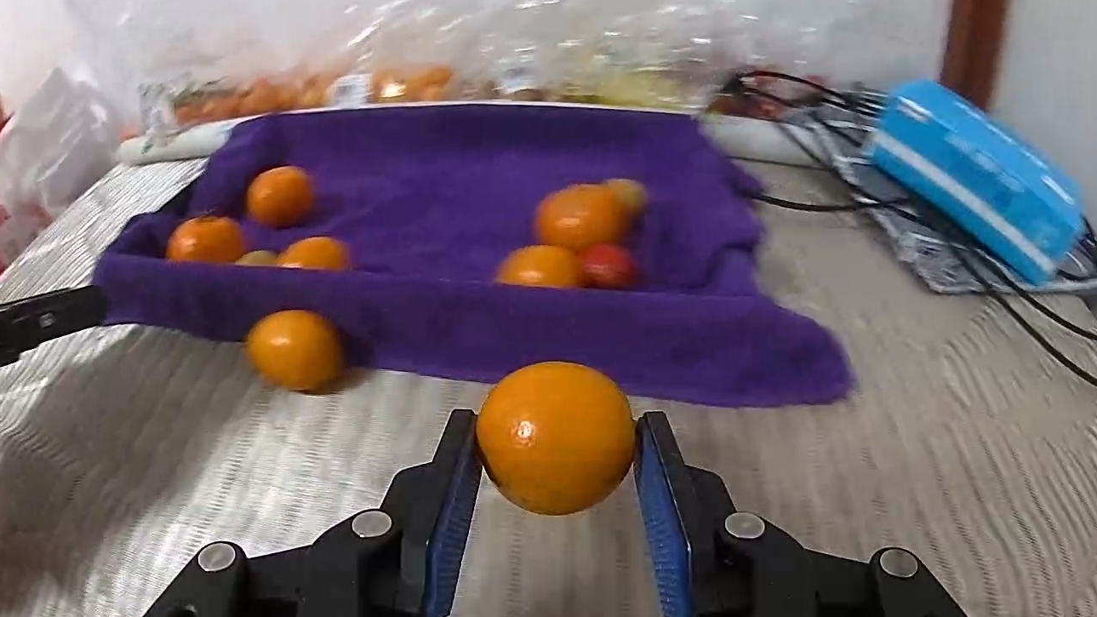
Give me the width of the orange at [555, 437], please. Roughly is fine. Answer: About 3 centimetres, judging by the image.
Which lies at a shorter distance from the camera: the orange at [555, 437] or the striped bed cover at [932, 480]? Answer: I'd say the orange.
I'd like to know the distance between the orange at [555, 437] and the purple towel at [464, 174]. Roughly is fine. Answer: Around 26 centimetres.
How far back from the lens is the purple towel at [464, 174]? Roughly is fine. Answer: That's 34 centimetres.
